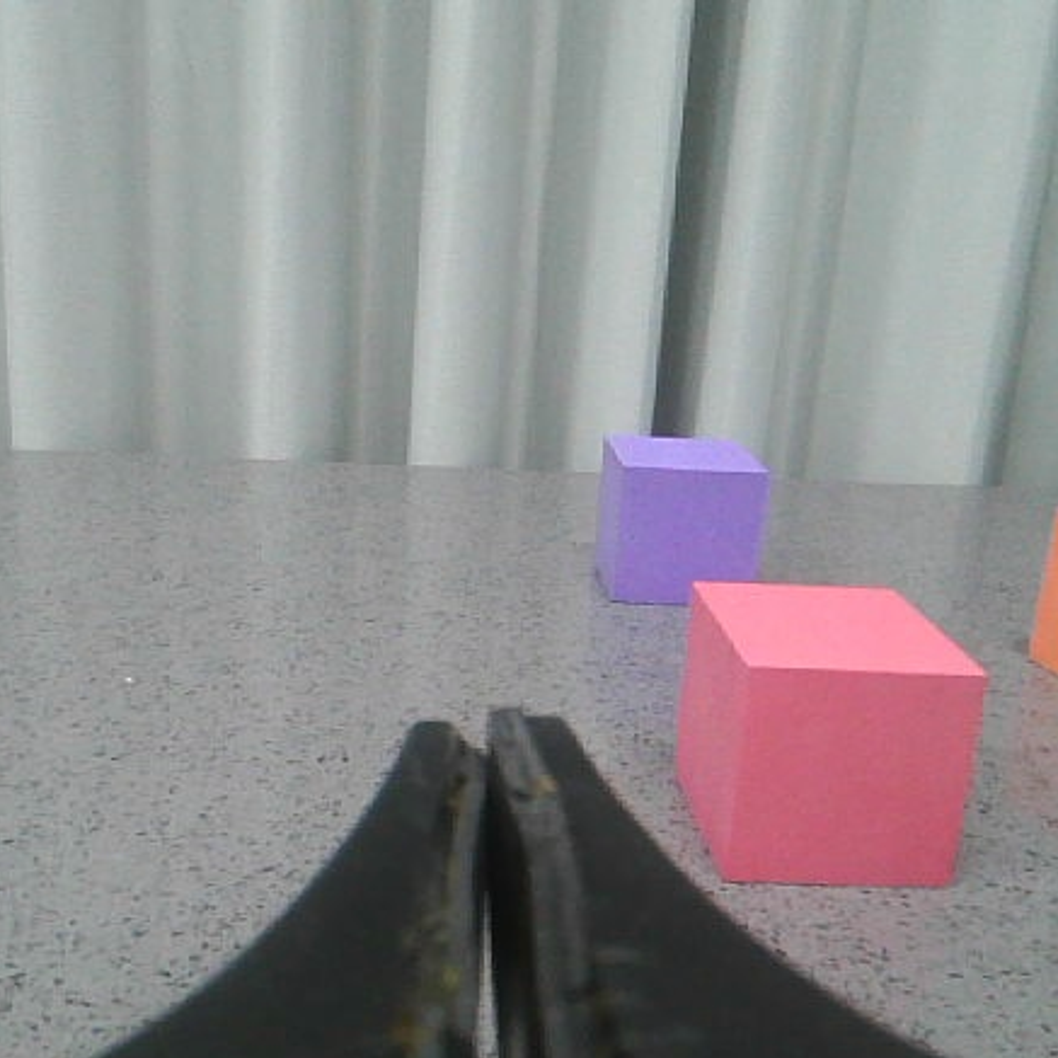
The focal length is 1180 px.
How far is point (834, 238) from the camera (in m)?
0.734
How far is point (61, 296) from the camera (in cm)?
68.8
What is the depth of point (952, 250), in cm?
71.2
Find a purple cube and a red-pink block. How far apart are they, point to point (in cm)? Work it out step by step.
Purple cube: at (681, 502), depth: about 49.2 cm
Red-pink block: at (831, 708), depth: about 29.4 cm
Offset across the image: about 5.5 cm
Depth offset = 49.2 - 29.4 = 19.8 cm
Distance = sqrt(offset across the image^2 + depth offset^2) = sqrt(5.5^2 + 19.8^2) = 20.5 cm
